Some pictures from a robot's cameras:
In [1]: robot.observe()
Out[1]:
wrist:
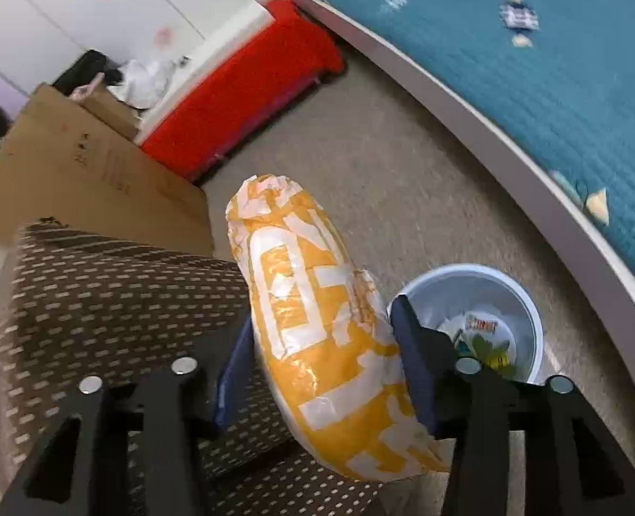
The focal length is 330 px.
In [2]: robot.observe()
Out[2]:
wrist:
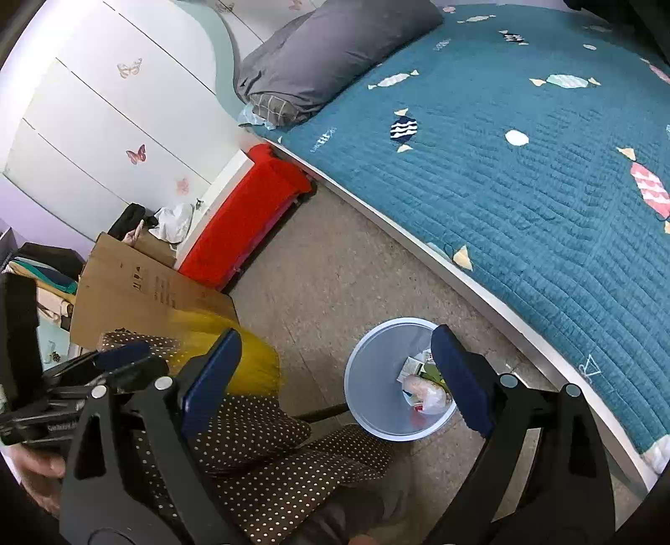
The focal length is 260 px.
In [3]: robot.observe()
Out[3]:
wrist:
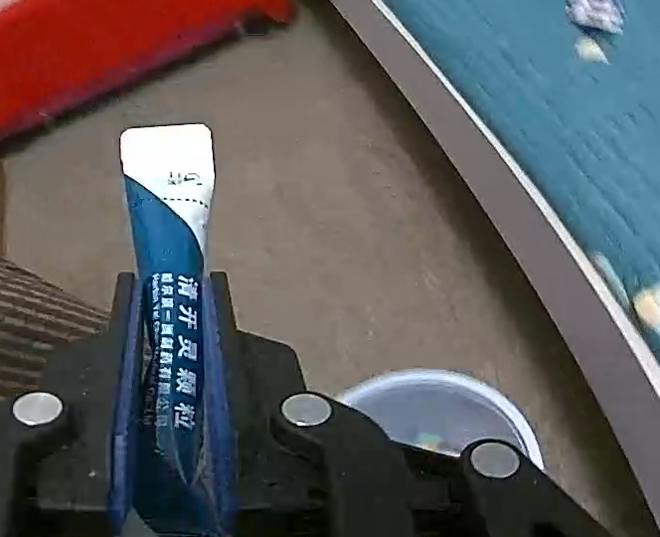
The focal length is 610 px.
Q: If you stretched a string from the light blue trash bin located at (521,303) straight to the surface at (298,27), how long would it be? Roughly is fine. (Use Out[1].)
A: 1032mm.
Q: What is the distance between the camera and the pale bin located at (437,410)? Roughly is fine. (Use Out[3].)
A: 642mm.
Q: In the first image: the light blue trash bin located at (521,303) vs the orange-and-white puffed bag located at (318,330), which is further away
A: The light blue trash bin.
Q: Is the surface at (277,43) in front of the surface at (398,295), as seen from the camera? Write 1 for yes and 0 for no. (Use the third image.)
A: 0
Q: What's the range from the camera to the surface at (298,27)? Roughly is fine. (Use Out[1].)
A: 895mm.
